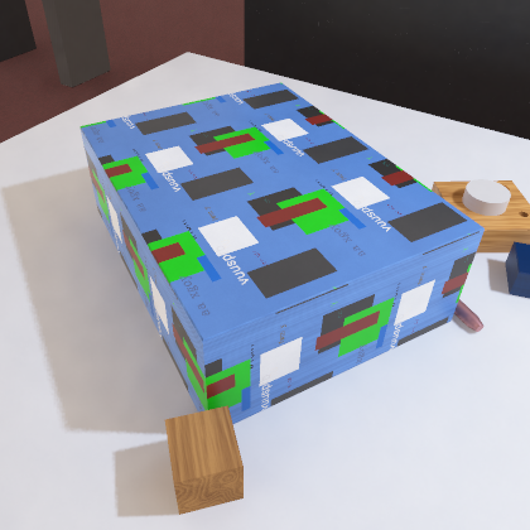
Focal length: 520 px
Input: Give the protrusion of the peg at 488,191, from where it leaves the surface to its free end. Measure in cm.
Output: 1.3
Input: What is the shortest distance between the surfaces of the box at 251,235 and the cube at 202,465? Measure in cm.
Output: 0.5
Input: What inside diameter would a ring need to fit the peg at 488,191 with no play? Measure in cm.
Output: 3.5
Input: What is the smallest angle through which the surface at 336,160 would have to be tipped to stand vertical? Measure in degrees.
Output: 90
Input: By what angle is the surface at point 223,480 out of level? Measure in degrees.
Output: 90
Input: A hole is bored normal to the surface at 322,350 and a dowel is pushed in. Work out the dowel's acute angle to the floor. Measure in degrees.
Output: 0
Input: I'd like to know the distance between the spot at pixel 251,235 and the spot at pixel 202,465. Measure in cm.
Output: 12.9
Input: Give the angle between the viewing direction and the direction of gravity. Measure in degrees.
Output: 47
